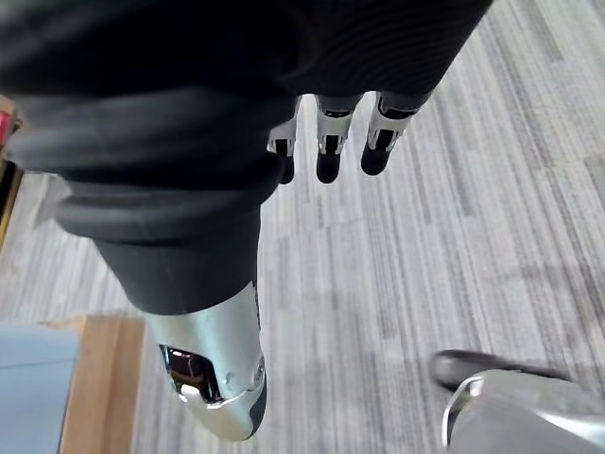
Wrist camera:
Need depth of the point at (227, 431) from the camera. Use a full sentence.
The distance between the lens and the point at (227, 431) is 94 millimeters.
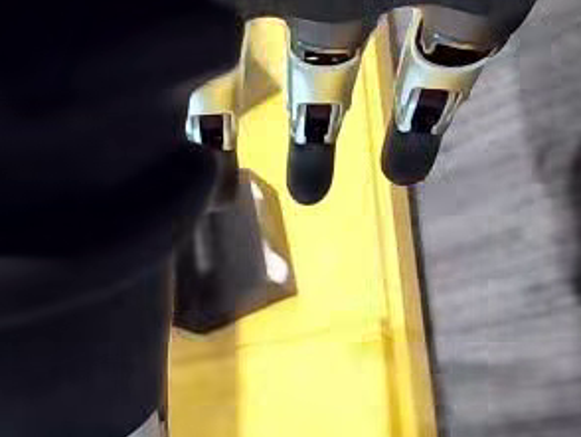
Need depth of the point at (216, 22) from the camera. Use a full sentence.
The distance between the lens and the point at (216, 22) is 62 millimeters.
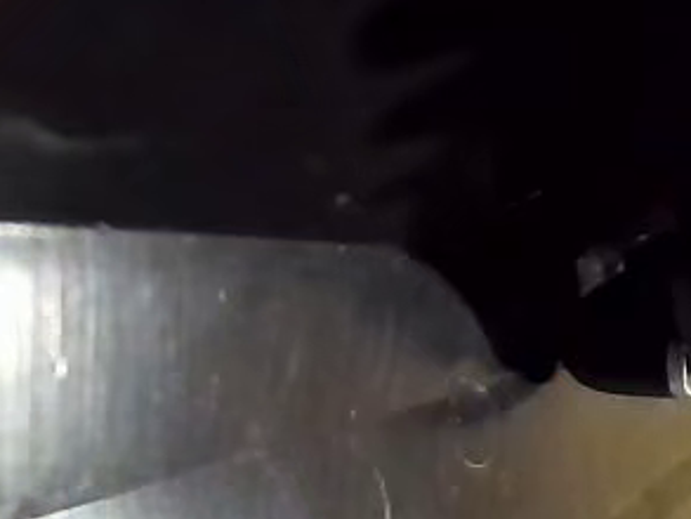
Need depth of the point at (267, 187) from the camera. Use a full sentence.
The distance between the lens and the point at (267, 187) is 124 millimeters.
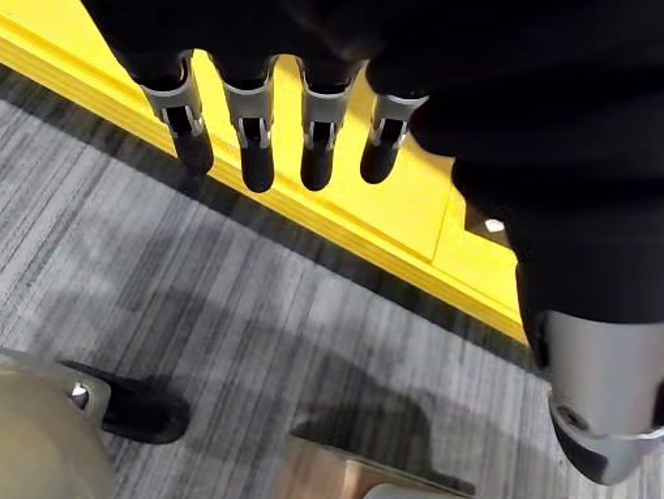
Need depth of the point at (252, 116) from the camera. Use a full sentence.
The distance between the lens and the point at (252, 116) is 141 millimeters.
